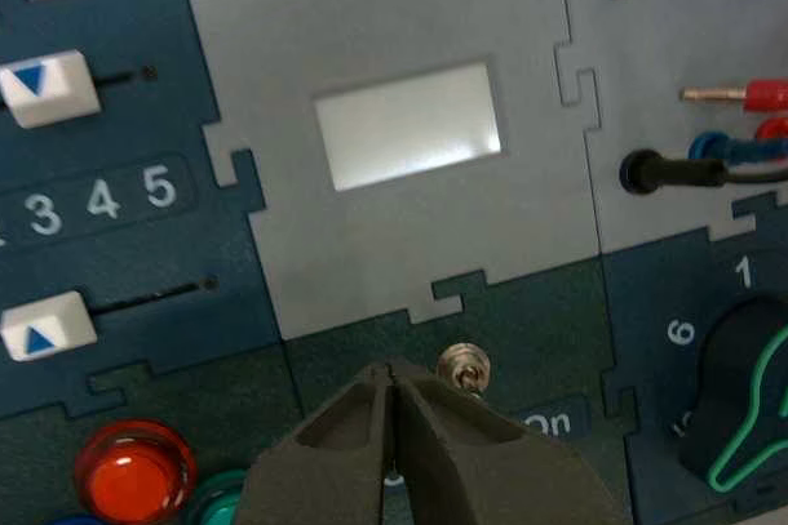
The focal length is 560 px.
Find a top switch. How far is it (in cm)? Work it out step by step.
Pixel: (464, 363)
Edges: (441, 355), (490, 377)
Span in the image = √((490 − 441)² + (377 − 355)²) = 54 px
Physical span ≈ 1.7 cm
Depth = focal length × physical span ÷ span in the image = 560 × 1.7 ÷ 54 = 17.6 cm
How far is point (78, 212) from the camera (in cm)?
14.4
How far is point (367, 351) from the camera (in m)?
0.165
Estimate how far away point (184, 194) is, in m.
0.148
